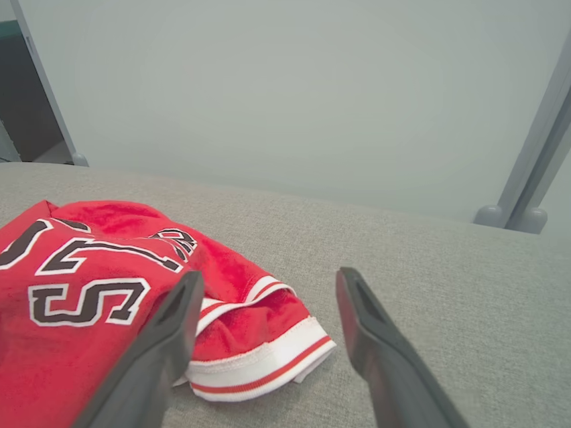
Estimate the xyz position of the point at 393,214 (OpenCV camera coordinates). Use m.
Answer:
(0.114, 0.000, 0.360)

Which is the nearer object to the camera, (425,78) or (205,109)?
(425,78)

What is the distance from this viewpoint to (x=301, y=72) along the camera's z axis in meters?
0.575

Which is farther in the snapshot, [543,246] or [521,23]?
[521,23]

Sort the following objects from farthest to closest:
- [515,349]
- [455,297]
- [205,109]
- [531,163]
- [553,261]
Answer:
[205,109], [531,163], [553,261], [455,297], [515,349]

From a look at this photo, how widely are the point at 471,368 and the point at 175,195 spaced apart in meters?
0.326

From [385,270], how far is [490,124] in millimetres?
408

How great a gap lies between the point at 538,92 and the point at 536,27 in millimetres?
92

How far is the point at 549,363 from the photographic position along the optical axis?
212mm

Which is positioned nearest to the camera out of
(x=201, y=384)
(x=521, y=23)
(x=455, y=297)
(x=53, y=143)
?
(x=201, y=384)

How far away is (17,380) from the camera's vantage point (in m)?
0.170

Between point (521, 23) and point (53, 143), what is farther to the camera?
point (53, 143)

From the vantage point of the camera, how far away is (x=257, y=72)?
1.951 feet

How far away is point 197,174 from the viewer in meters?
0.752

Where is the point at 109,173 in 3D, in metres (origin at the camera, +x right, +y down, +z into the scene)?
(-0.245, -0.057, 0.449)

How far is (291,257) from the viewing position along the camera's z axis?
0.289 m

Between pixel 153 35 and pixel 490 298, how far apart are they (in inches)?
25.91

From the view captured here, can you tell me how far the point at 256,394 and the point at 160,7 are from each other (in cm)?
64.3

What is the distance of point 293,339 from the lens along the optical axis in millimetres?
186

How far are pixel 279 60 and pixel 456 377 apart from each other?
53.0 cm

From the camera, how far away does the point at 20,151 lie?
1.141m

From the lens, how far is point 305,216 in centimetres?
35.1

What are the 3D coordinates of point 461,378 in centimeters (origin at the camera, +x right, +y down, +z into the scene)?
(10.6, 9.9, 20.2)
